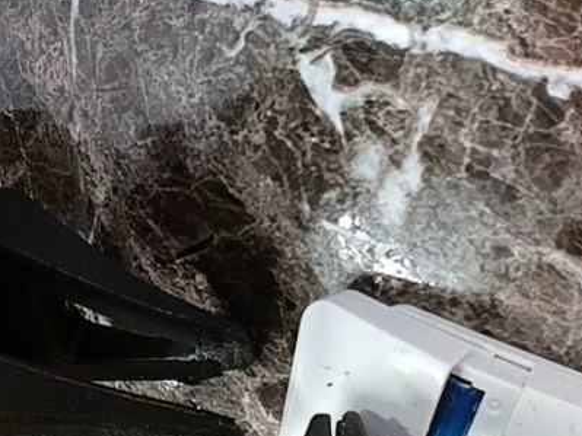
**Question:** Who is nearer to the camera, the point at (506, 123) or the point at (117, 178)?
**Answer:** The point at (506, 123).

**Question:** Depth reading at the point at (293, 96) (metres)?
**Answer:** About 0.112 meters.

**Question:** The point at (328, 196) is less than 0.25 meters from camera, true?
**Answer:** Yep.

